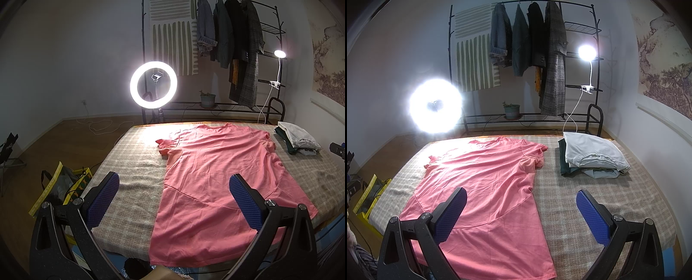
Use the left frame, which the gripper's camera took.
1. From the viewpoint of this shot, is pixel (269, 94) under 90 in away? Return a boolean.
True
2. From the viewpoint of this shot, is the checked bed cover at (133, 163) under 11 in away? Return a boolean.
False
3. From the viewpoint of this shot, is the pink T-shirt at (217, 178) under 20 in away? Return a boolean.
True
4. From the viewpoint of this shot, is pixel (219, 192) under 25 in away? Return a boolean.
True
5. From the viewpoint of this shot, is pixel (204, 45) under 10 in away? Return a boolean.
False
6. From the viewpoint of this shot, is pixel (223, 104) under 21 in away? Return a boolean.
False
